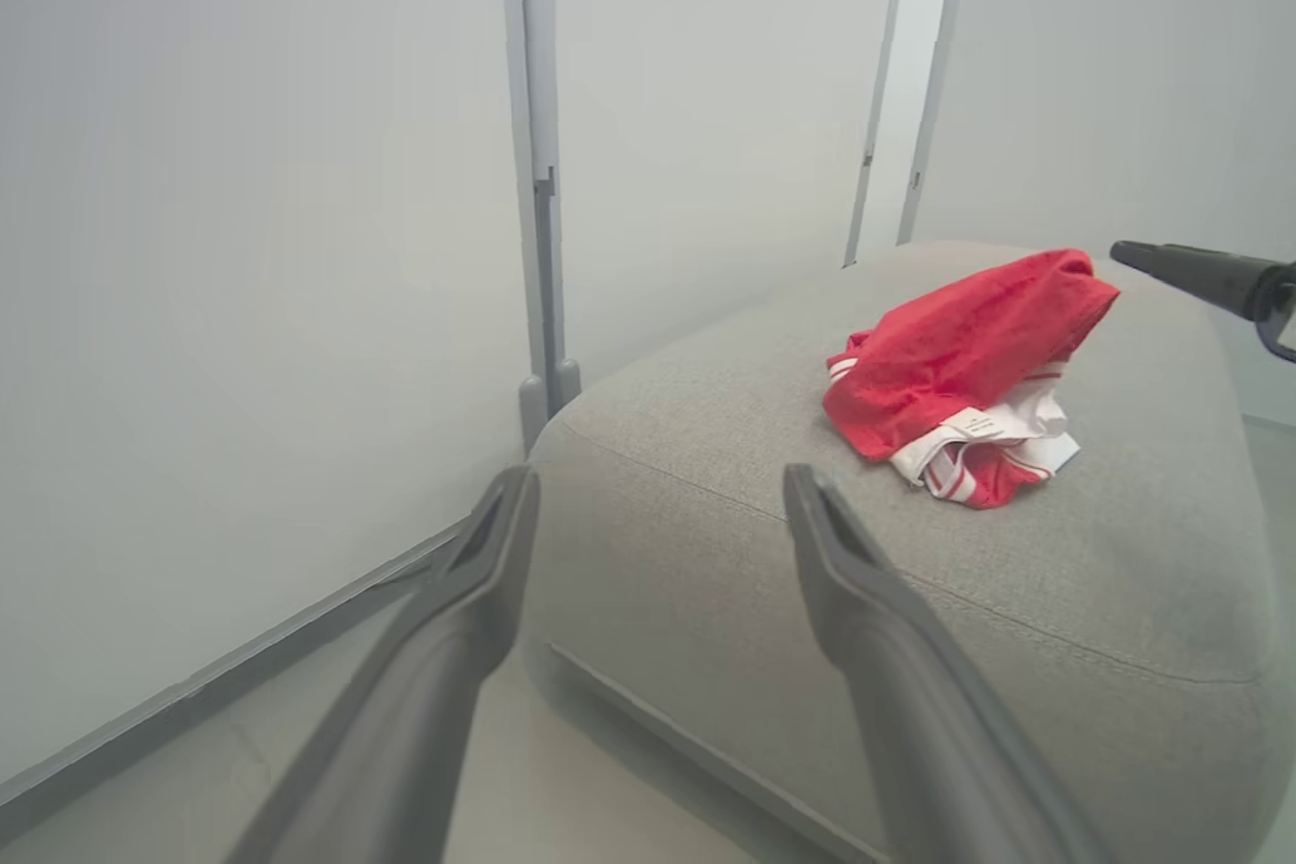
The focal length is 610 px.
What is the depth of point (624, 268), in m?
0.933
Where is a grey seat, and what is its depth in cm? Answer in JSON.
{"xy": [1098, 586], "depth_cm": 33.6}
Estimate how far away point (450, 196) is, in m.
0.656
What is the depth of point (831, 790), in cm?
42.3
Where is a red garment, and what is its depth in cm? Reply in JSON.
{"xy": [958, 341], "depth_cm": 41.7}
